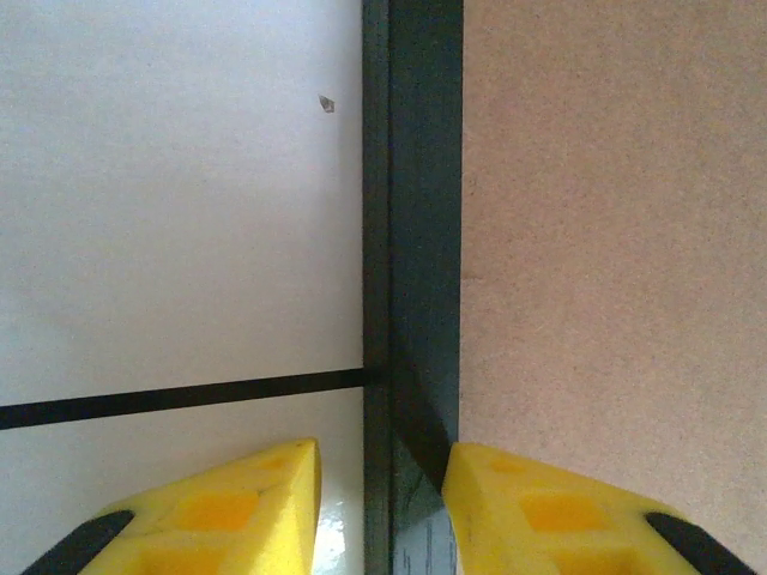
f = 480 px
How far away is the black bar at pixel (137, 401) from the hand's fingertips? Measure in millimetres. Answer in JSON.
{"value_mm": 48}
